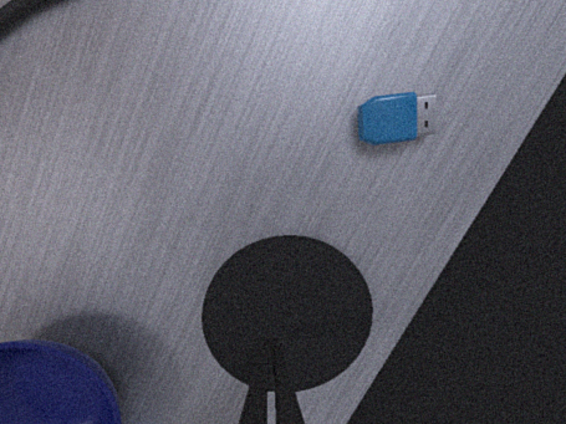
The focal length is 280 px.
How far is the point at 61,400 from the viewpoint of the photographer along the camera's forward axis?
0.154 m

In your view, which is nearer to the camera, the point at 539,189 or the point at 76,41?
the point at 76,41

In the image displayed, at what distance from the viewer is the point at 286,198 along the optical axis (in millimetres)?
147

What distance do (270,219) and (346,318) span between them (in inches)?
2.75

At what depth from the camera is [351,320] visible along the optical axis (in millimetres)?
159

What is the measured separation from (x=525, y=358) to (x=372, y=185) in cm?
151.0

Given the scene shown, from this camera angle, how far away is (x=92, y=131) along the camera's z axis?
133 mm

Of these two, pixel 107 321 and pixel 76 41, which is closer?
pixel 76 41

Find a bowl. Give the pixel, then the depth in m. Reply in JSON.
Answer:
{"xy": [32, 402], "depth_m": 0.153}

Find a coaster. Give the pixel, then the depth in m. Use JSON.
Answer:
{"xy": [287, 307], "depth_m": 0.154}

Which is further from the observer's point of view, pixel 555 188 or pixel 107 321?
pixel 555 188

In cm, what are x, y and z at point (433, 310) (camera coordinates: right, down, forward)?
(56.9, 37.5, 110.3)

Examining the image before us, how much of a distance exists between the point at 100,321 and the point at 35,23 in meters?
0.147

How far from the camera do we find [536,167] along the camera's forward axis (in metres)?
1.026

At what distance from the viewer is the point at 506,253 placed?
1081mm

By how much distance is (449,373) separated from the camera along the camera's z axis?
116.5 centimetres

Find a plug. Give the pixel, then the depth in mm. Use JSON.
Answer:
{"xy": [397, 117], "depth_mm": 134}

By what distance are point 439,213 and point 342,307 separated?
0.072m

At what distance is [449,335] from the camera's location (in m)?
1.130

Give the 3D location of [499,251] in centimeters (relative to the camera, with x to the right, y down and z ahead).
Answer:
(78.9, 14.8, 107.7)
